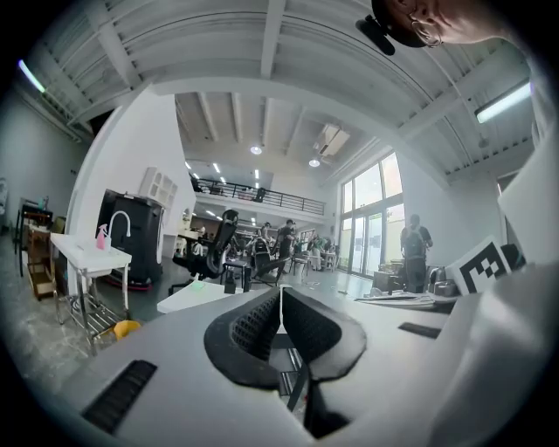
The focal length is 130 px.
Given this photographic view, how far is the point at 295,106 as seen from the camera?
166.87 inches

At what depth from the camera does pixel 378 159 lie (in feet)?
13.418

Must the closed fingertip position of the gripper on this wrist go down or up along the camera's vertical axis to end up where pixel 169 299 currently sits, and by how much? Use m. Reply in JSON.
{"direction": "down", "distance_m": 0.294}

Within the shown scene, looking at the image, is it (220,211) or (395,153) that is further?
(220,211)

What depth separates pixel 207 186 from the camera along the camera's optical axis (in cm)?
642.5

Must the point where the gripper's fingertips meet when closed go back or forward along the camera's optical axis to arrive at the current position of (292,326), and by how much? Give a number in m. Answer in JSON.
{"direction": "back", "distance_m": 0.022}

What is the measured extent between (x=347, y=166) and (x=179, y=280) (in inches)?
271.27

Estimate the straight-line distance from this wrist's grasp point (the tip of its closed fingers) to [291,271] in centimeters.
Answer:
432.3

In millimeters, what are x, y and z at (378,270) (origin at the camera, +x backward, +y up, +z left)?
(-3320, -1448, -2977)

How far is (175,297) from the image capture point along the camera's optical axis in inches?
18.90

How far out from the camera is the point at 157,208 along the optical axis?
3.992 feet

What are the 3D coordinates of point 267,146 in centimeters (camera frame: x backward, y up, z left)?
(-652.9, 414.3, 67.9)

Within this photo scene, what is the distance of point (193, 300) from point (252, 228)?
5.823 meters

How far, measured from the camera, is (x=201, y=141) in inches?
231.54

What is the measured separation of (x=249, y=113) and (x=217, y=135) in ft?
7.382

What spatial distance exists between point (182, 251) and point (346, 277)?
5.533 meters

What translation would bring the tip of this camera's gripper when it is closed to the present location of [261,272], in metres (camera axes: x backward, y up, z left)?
(-1.292, -0.507, 0.215)

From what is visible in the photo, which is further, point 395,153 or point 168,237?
point 395,153

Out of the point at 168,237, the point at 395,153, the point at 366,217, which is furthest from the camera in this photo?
the point at 366,217

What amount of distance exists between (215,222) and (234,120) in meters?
5.155

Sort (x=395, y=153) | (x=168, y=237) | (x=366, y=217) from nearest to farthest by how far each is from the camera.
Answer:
(x=168, y=237) → (x=395, y=153) → (x=366, y=217)

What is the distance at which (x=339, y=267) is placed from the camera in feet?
17.893

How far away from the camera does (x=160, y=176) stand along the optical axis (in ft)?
7.173

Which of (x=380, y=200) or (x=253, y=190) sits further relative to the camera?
(x=253, y=190)

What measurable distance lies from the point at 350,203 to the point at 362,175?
140.4 centimetres

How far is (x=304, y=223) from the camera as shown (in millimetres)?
6842

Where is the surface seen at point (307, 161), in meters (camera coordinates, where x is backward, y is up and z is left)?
(-6.950, 3.424, -1.555)
